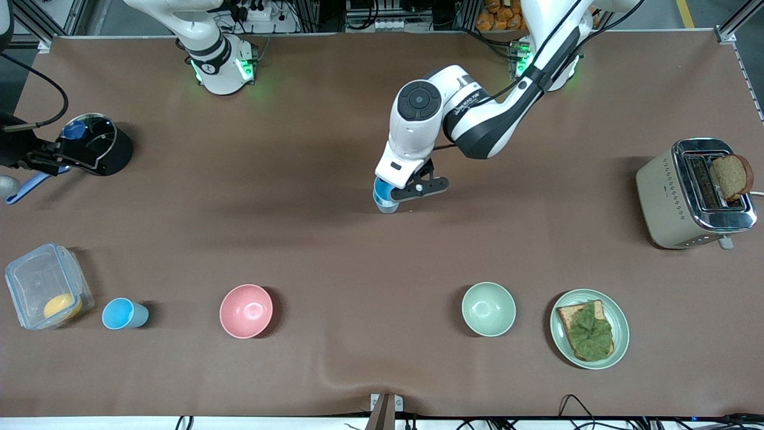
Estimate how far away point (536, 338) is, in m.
0.997
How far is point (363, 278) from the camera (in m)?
1.064
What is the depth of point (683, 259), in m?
1.062
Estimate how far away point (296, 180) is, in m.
1.172
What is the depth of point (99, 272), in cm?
108.6
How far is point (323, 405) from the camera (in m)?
0.952
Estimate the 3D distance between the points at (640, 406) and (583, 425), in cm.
14.3
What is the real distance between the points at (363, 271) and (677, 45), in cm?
128.8
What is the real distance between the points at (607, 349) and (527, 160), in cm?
54.7
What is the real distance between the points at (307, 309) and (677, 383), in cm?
93.1
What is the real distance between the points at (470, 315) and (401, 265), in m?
0.220
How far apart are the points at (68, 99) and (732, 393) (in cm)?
205.6
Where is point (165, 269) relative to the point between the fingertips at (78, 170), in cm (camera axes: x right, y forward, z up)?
-6.6, 39.8, -22.8
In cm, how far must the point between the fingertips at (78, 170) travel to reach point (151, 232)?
47.0
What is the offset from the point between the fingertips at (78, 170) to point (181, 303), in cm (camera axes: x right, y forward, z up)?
-0.5, 36.4, -31.5
